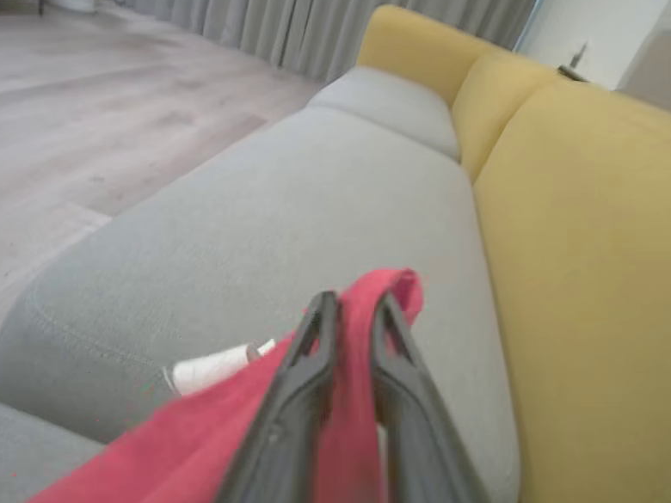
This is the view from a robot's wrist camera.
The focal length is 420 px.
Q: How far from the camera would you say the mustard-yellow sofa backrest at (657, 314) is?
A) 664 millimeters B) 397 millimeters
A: B) 397 millimeters
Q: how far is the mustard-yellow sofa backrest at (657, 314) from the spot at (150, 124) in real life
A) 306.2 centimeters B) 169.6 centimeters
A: B) 169.6 centimeters
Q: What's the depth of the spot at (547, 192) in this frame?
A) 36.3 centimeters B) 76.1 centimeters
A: B) 76.1 centimeters
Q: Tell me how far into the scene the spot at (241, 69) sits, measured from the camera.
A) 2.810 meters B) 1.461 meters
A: A) 2.810 meters
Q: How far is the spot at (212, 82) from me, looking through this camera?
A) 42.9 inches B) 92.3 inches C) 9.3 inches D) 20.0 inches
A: B) 92.3 inches
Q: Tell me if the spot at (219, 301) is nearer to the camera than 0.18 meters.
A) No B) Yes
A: A) No
